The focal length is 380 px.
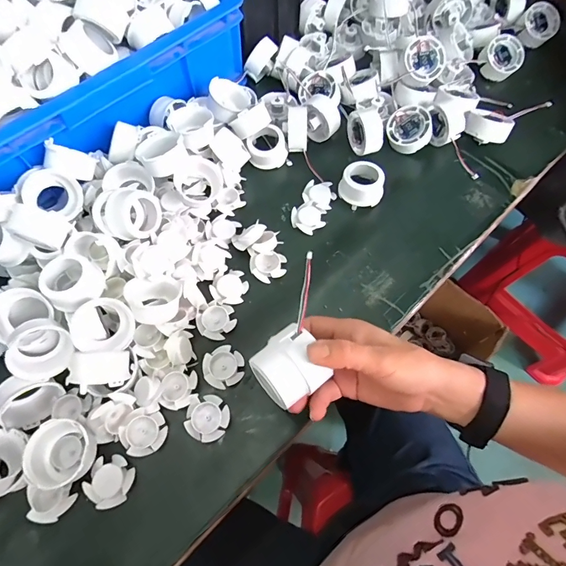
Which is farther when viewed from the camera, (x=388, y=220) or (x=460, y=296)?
(x=460, y=296)

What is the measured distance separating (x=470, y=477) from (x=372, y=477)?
130 mm

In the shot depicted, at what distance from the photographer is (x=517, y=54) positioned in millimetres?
528

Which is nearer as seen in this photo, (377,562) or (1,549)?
(377,562)

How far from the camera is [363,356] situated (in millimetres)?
284

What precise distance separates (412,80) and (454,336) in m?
0.771

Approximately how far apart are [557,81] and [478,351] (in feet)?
2.324

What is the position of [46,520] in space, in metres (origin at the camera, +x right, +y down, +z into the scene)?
(-0.203, 0.205, 0.327)

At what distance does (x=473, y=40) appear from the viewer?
0.536 metres

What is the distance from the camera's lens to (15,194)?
1.236 ft

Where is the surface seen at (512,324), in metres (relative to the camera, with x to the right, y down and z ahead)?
(0.612, 0.110, 1.026)

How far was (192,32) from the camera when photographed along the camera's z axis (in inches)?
17.50

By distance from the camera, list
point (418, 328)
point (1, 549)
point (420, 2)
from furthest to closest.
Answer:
1. point (418, 328)
2. point (420, 2)
3. point (1, 549)

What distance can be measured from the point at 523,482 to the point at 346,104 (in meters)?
0.468

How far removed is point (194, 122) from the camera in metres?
0.455

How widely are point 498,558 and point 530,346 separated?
3.244ft

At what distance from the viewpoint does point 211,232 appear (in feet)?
1.437

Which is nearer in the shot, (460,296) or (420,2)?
(420,2)

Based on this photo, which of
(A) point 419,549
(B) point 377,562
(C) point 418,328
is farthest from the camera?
(C) point 418,328

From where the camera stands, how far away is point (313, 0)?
0.555 metres

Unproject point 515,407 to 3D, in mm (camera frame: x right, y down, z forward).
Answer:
(197, 105, 325)

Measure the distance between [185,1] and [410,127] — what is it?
1.023ft

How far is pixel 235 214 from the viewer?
46.6cm
